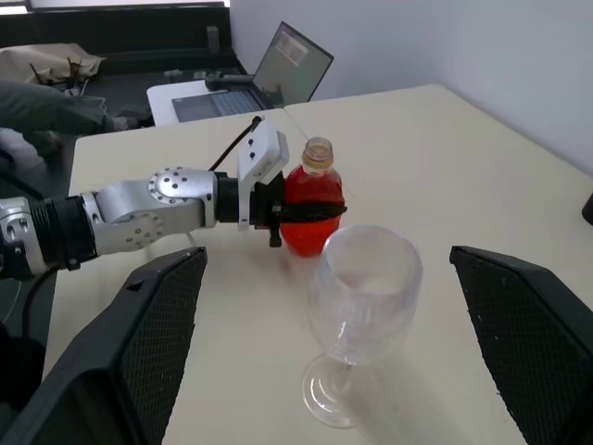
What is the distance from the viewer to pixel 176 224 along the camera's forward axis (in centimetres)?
36.6

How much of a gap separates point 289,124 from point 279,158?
415 millimetres

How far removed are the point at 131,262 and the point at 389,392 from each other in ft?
1.06

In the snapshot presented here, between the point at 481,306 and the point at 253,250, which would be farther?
the point at 253,250

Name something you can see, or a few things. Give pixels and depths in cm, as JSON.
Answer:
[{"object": "laptop", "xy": [288, 64], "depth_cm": 105.1}]

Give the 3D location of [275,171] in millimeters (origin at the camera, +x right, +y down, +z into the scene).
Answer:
(-16, -47, 351)

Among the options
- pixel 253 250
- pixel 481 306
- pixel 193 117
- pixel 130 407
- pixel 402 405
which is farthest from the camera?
pixel 193 117

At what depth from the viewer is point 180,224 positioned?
0.37 meters

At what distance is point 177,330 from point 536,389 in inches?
2.92

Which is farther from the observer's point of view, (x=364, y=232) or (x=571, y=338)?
(x=364, y=232)

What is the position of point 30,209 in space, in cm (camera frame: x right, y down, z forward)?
(-22.4, -0.9, 30.7)

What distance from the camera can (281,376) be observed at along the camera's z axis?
0.34 m

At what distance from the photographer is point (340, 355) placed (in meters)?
0.24

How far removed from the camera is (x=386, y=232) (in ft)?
0.74

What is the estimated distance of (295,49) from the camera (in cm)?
104.6

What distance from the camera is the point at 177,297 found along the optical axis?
81mm

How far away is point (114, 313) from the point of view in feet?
0.21
